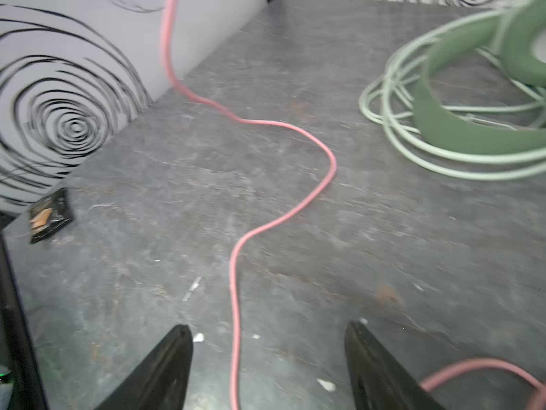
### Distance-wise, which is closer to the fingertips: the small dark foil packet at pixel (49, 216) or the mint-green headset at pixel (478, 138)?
mint-green headset

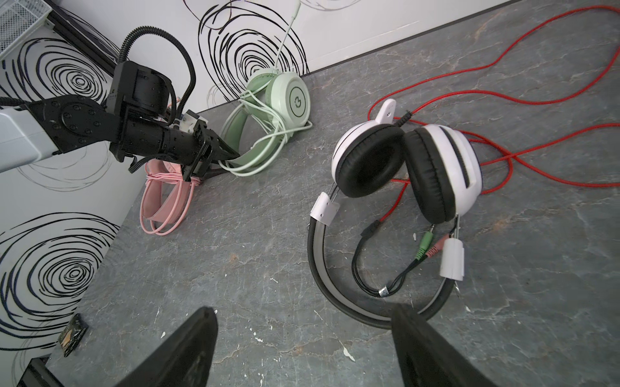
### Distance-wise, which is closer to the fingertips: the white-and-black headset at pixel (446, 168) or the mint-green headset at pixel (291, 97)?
white-and-black headset

